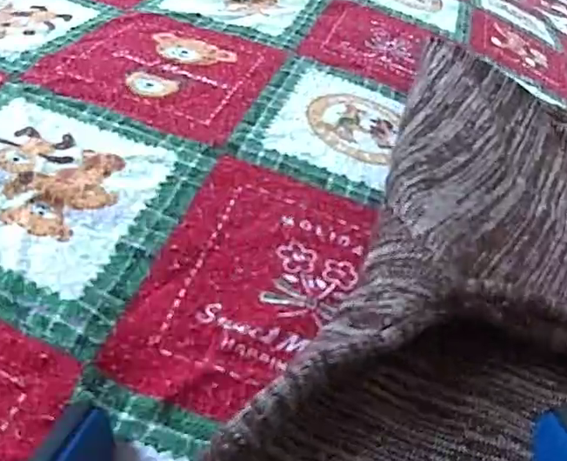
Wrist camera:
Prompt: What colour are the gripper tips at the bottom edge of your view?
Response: The gripper tips are blue.

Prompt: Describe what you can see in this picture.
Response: A brownish, streaky knitted item lies on a patchwork-patterned fabric with red and white squares, green borders and teddy bear designs, with two blue gripper tips at the bottom corners.

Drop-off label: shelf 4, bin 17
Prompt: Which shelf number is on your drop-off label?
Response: Shelf 4

Prompt: Can you tell how much farther the camera is from the brown knitted sweater at <517, 224> than from the surface at <356, 382>? Roughly is fine.
Response: 0.06m, approximately.

